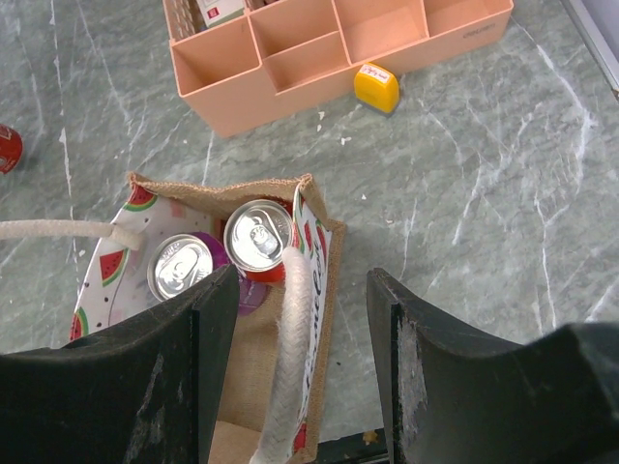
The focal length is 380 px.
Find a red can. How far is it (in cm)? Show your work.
Location: (12, 147)
Endpoints: (11, 129), (11, 169)
Apparent span = 169 - 129 = 40 px
Actual span ≈ 5.0 cm
Distance from the camera = focal length × actual span / apparent span = 380 × 5.0 / 40 = 47.5 cm
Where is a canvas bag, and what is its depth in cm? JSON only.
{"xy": [162, 210], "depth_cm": 29.9}
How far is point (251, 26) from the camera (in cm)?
35.4
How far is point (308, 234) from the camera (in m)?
0.263
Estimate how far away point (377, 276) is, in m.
0.134
